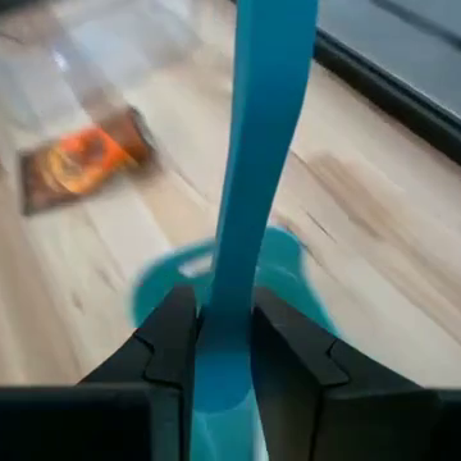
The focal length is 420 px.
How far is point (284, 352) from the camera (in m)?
0.073
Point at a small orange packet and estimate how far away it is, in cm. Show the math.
Pixel: (82, 160)
Edges: (23, 190), (144, 133)
Apparent size = √((144 - 23)² + (190 - 133)²) = 134 px
Actual size ≈ 11.9 cm
Depth = focal length × actual size / apparent size = 420 × 11.9 / 134 = 37.3 cm
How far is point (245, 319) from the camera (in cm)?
9.3
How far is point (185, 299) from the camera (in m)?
0.095
